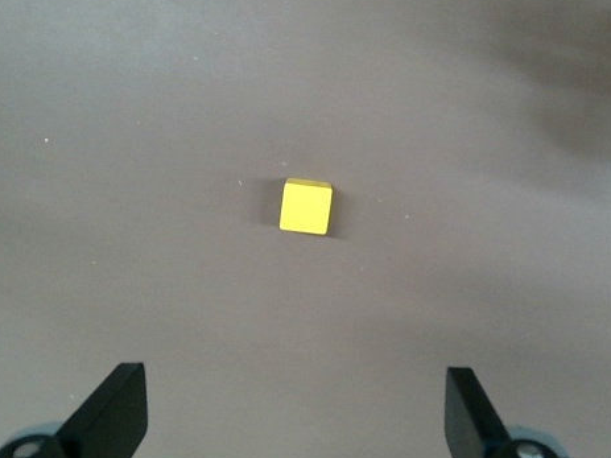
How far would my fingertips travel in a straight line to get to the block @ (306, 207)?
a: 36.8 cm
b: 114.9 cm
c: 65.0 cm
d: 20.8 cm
a: 36.8 cm

